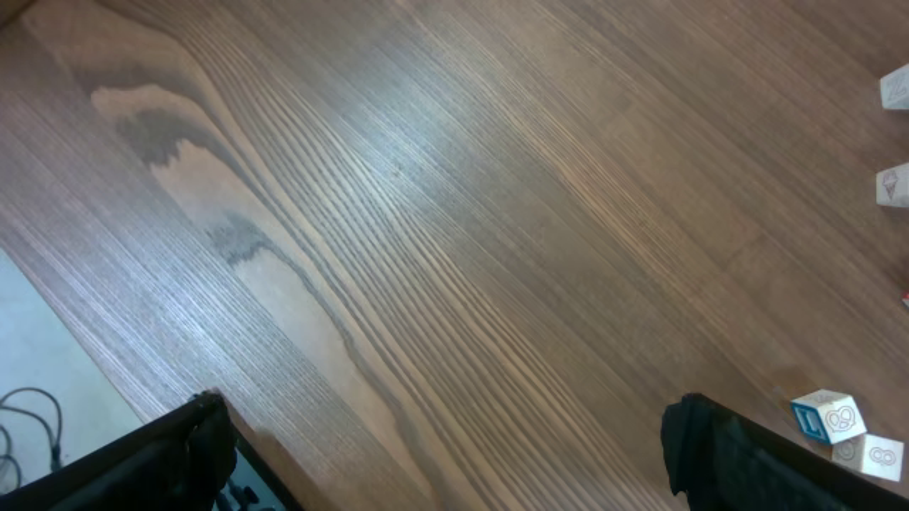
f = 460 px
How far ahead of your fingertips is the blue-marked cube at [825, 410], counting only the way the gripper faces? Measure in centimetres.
The blue-marked cube at [825, 410]: 19.9 cm.
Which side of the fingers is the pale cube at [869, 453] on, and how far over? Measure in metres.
Maybe 0.322 m to the right.
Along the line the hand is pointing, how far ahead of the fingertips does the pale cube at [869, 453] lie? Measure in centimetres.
Roughly 18.2 cm.
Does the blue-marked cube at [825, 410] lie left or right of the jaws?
For the blue-marked cube at [825, 410], it's right.
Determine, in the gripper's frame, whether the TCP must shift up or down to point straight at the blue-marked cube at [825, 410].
Go down.
